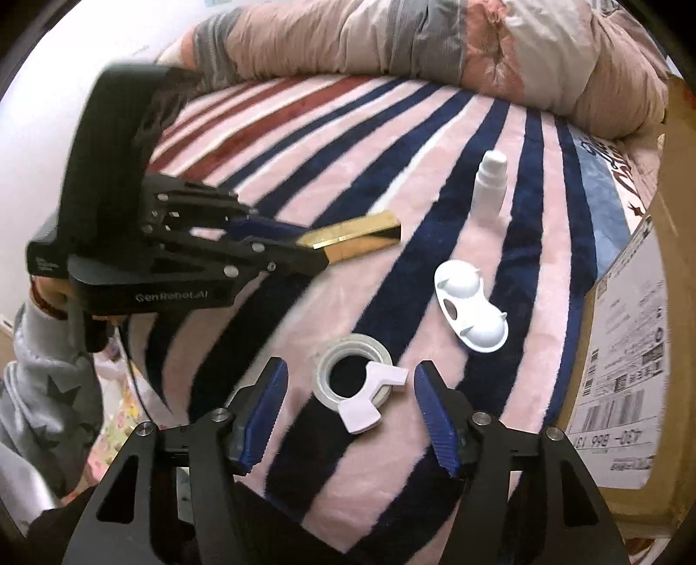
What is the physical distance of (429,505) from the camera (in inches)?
3.87

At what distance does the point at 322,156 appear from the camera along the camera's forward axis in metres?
0.252

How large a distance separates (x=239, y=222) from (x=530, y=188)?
262 millimetres

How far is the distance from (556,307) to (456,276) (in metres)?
0.081

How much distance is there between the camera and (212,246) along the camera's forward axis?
0.372 ft

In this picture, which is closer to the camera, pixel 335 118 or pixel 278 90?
pixel 335 118

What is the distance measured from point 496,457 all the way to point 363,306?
11.6 centimetres

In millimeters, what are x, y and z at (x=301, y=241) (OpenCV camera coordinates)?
(-31, -35, 169)

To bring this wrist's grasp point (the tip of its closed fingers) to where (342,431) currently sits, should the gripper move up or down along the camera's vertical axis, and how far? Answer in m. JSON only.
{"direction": "down", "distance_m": 0.032}

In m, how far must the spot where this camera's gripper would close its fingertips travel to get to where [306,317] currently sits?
0.046

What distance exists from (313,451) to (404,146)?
0.285 m

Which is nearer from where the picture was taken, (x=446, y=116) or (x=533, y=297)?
(x=533, y=297)

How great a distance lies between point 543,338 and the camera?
0.437 feet

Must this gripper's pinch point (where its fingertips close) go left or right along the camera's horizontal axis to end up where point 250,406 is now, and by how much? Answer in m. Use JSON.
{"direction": "left", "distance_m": 0.034}

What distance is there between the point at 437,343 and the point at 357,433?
65mm

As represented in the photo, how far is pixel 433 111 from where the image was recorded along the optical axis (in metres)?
0.313

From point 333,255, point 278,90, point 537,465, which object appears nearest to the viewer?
point 537,465

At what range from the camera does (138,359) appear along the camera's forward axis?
155 mm

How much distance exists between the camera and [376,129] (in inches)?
10.96

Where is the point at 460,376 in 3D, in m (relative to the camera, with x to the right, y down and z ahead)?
(0.060, 0.043, 0.130)

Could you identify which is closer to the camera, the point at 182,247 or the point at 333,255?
the point at 182,247

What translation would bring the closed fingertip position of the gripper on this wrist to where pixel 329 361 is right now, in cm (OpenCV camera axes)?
(-1.1, -0.2, 0.6)

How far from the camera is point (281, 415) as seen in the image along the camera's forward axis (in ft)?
0.427

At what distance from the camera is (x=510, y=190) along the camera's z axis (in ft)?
0.670

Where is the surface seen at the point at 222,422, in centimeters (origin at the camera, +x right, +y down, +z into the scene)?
(-3.9, 3.9, 7.0)

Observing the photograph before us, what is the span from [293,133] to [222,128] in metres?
0.165

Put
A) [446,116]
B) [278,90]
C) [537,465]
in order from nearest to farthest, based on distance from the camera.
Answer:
[537,465] → [446,116] → [278,90]
